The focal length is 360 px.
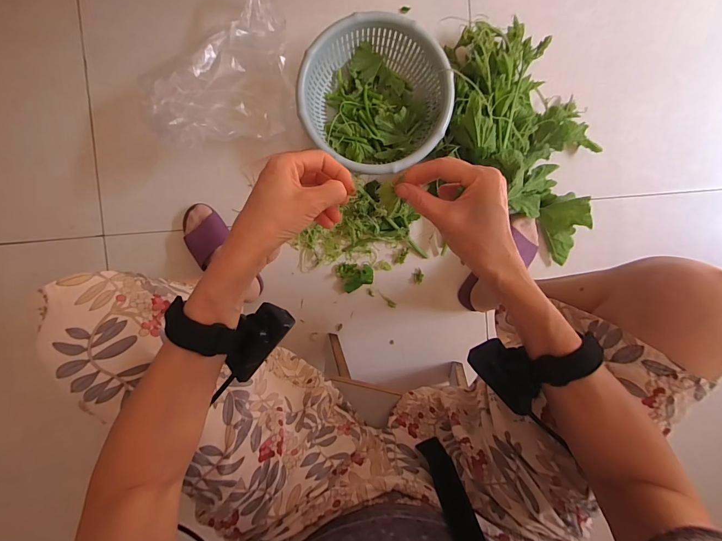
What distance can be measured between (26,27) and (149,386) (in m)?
1.233

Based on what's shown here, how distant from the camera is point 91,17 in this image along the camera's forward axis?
0.720m

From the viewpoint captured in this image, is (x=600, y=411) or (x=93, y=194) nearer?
(x=600, y=411)

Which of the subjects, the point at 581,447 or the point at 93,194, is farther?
the point at 93,194

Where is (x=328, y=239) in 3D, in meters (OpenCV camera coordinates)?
(-0.073, -0.068, 0.763)

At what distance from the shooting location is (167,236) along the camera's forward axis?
75.0 centimetres

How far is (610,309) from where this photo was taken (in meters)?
0.380

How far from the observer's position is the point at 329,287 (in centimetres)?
77.7

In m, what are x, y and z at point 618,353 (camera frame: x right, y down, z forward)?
(0.239, 0.077, 0.342)

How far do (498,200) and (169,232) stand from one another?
69.8 centimetres

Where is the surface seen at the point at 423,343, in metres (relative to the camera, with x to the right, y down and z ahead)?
(0.136, 0.158, 0.790)

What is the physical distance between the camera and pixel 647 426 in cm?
29.6

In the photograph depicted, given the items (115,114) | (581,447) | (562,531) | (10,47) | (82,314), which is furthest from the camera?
(10,47)

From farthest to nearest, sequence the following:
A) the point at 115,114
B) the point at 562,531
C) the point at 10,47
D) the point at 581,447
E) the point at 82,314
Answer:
the point at 10,47
the point at 115,114
the point at 562,531
the point at 581,447
the point at 82,314

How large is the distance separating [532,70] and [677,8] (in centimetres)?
37.4

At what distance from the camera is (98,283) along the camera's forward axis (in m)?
0.305

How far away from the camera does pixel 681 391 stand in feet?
1.042

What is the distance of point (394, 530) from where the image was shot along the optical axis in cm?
36.5

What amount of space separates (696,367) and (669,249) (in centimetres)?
67.1

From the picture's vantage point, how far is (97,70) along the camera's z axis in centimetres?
72.4

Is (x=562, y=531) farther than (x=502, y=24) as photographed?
No

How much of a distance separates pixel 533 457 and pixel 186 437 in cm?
34.0

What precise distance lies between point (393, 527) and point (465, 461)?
4.55 inches
